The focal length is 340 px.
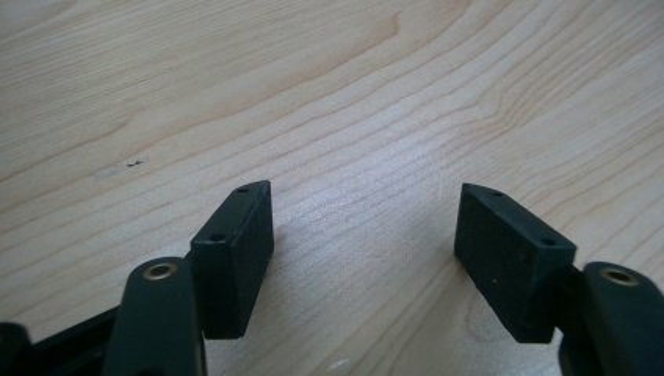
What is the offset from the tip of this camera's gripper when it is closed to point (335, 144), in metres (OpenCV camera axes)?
(-0.008, -0.024, 0.014)

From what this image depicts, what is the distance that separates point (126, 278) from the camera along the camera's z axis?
0.334 feet

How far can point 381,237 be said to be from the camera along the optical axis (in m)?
0.110

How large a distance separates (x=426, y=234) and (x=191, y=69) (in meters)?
0.119

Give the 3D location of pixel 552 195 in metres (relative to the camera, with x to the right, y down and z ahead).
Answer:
(0.078, 0.002, 0.119)

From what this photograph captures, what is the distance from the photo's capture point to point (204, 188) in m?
0.117

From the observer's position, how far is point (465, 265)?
10.1 cm

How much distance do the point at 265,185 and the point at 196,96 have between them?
72mm

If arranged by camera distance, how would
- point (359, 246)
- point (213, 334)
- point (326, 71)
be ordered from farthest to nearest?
1. point (326, 71)
2. point (359, 246)
3. point (213, 334)

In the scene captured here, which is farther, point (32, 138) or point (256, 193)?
point (32, 138)

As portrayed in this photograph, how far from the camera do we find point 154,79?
0.469 ft

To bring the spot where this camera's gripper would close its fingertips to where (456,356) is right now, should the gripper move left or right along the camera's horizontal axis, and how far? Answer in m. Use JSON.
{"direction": "right", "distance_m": 0.025}

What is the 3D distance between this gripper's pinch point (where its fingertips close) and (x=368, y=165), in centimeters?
1.9

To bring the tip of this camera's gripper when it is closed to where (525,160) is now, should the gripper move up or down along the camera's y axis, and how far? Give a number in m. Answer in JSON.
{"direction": "up", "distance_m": 0.018}

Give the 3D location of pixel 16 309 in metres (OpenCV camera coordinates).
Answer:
(-0.090, 0.035, 0.096)

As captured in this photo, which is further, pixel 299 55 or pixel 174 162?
pixel 299 55

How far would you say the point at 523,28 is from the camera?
6.52 inches

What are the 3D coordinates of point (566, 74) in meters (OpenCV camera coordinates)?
(0.104, -0.051, 0.150)

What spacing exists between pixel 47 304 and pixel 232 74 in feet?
0.338

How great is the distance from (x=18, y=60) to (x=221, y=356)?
0.157 metres

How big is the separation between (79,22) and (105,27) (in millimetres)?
14

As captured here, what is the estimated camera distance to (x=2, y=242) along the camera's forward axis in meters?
0.106

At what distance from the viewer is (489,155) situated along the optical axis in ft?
0.417

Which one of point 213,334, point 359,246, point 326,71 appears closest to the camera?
point 213,334

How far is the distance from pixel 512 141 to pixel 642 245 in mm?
53

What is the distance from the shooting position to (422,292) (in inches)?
3.99

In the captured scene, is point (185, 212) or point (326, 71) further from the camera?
point (326, 71)
